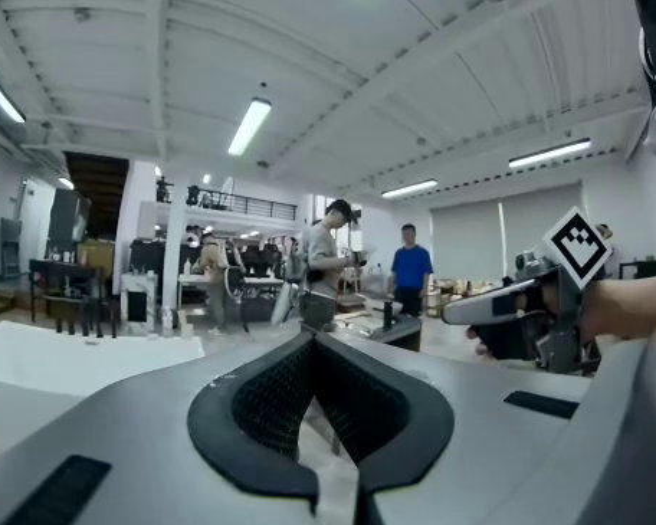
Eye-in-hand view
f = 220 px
please estimate depth for the spot at pixel [176, 220]
1. 44.2 feet 2. 9.6 feet 3. 15.9 feet 4. 26.5 feet
2.
Find the depth of the spot at pixel [189, 117].
1. 13.7 feet 2. 9.4 feet 3. 19.8 feet 4. 6.5 feet
4.
If I'm looking through this camera, how far away is the spot at pixel [171, 147]?
1. 5.2 feet 2. 1.8 feet 3. 8.8 feet 4. 3.0 feet
3.
Determine whether the spot at pixel [150, 256] is located at a distance greater than 5 feet from the camera.
1. No 2. Yes
2.
Could you estimate how far the spot at pixel [176, 242] is from the camera?
1. 5.0 feet 2. 9.6 feet 3. 2.7 feet 4. 1.4 feet
2.
Could you tell me how far apart the spot at pixel [150, 256] and the spot at pixel [189, 117] really are?
1. 5.0 feet 2. 7.3 feet
2.
How far is the spot at pixel [135, 91] from where the picture was taken?
1. 1.2 feet 2. 4.4 feet 3. 2.3 feet
2.
